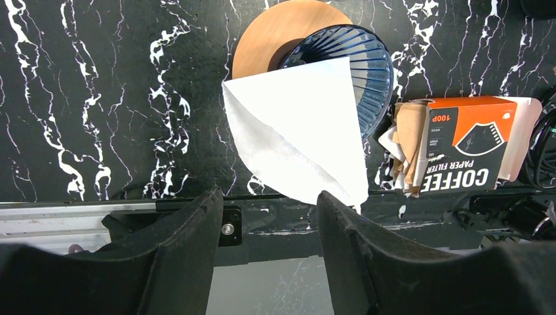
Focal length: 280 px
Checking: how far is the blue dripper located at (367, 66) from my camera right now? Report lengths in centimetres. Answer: Somewhere near 21.3 cm.
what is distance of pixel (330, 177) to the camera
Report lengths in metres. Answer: 0.210 m, roughly.
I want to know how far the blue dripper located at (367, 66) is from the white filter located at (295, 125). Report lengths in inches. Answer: That's roughly 3.0 in.
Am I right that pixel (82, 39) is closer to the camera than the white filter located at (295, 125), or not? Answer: no
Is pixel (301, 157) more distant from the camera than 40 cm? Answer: no
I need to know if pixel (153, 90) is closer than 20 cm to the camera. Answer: no
